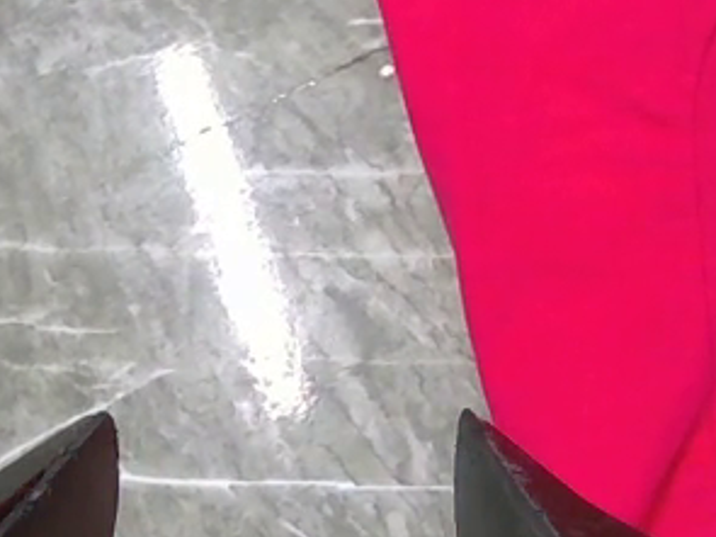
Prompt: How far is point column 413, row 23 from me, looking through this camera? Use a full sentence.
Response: From the lens, point column 413, row 23 is about 324mm away.

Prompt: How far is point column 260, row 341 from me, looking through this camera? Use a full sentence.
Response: From the lens, point column 260, row 341 is about 322mm away.

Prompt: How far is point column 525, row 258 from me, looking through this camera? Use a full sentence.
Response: From the lens, point column 525, row 258 is about 298mm away.

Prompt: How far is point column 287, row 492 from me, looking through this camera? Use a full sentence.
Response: From the lens, point column 287, row 492 is about 310mm away.

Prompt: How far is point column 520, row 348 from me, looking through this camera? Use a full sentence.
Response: From the lens, point column 520, row 348 is about 293mm away.

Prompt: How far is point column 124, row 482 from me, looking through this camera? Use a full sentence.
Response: From the lens, point column 124, row 482 is about 325mm away.

